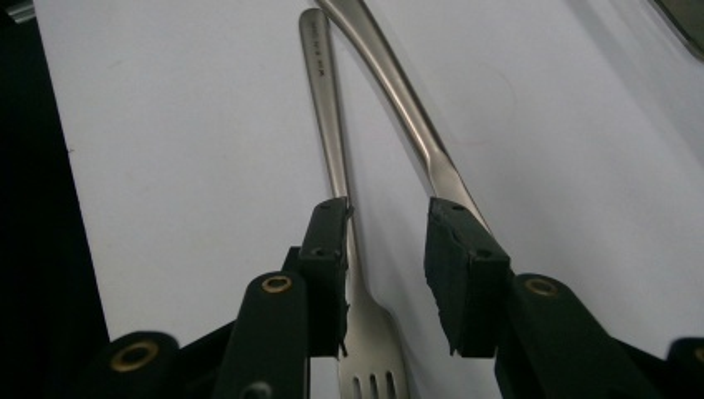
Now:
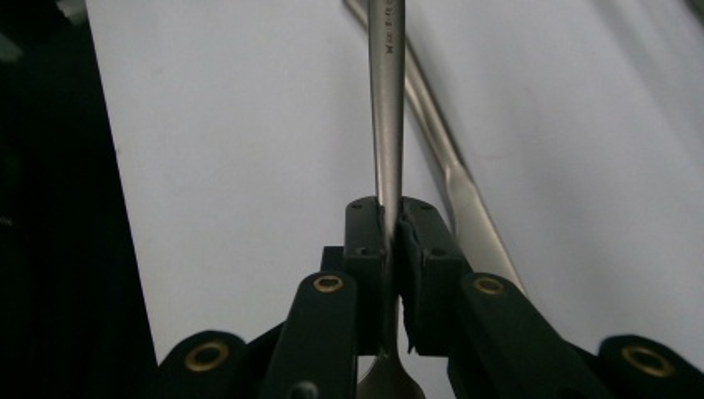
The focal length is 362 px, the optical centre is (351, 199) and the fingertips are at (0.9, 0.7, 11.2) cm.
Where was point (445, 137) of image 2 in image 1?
[423, 124]
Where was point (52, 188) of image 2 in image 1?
out of view
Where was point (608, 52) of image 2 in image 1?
[578, 39]
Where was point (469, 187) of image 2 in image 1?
[451, 172]
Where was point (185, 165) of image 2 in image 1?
[146, 162]
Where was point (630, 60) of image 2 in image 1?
[598, 46]
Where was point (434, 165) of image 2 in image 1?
[413, 152]
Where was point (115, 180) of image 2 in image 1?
[67, 181]
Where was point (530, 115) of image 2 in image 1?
[507, 101]
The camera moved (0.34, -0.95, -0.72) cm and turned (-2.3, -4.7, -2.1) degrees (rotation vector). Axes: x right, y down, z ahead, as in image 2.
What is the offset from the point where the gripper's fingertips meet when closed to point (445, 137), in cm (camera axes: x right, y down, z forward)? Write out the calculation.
Same point in image 1: (423, 124)
Lens distortion: small
Without the rotation = (423, 124) rotated by (2.3, 4.7, 2.1) degrees = (458, 110)
Shift in y = 110 - 137 = -27 px
Pixels from centre = 110 - 199 = -89 px
Depth = (focal length · move down - pixels from centre · move ahead) / shift = (362 · (-0.95) - (-89) · (-0.72)) / (-27) = (-343.9 - 64.08) / (-27) = -407.98 / (-27) = 15.1 cm
Right of the camera = (x - centre x) · depth / focal length = (445 - 351) · 15.1 / 362 = 3.9 cm
Down from the camera = (y - centre y) · depth / focal length = (137 - 199) · 15.1 / 362 = -2.6 cm
Offset = (right, down, depth) - fingertips = (3.9, -2.6, 15.1) - (0.9, 0.7, 11.2) = (3.0, -3.3, 3.9) cm
Between the fingers? no
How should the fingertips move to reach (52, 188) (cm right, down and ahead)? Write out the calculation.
Same point in image 1: out of view, so can't triangulate
Estimated depth ≈ 17.7 cm
Right of the camera ≈ -14.8 cm
Down from the camera ≈ -0.5 cm
Offset = (right, down, depth) - fingertips = (-14.8, -0.5, 17.7) - (0.9, 0.7, 11.2) = (-15.7, -1.2, 6.5) cm
Between the fingers? no
